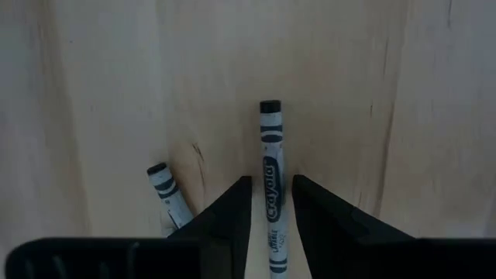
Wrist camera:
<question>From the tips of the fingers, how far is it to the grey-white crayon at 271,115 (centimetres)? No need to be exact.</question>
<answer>3 centimetres</answer>
